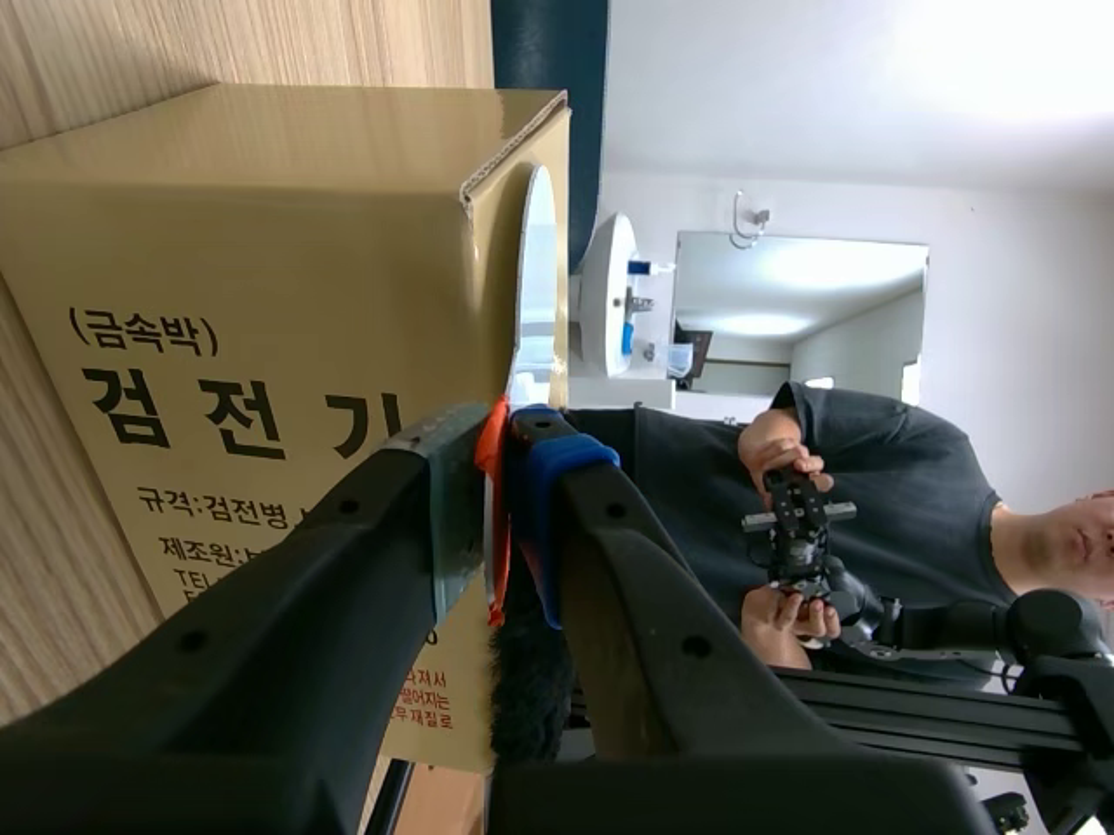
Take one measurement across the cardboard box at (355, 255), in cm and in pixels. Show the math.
Real size ≈ 13.4 cm
Edge pixels: (60, 395), (566, 157)
Apparent size = √((566 - 60)² + (395 - 157)²) = 559 px
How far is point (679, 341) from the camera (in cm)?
278.6
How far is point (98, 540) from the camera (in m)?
0.170
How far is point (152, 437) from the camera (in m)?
0.153
